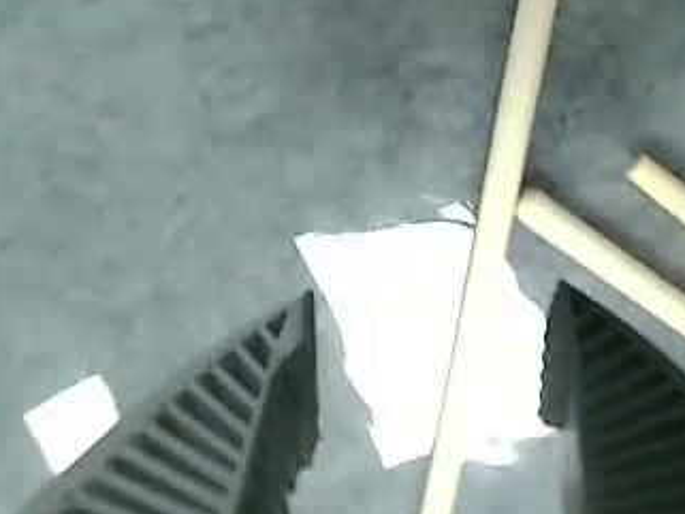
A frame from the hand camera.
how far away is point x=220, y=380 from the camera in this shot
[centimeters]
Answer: 11.1 centimeters
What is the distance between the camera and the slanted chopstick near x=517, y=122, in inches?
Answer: 6.0 inches
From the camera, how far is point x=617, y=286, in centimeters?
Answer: 15.9 centimeters
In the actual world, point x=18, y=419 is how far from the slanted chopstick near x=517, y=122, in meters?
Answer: 0.109 meters
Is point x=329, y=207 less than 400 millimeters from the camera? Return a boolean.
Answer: true
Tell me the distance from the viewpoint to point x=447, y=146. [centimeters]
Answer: 15.7 centimeters
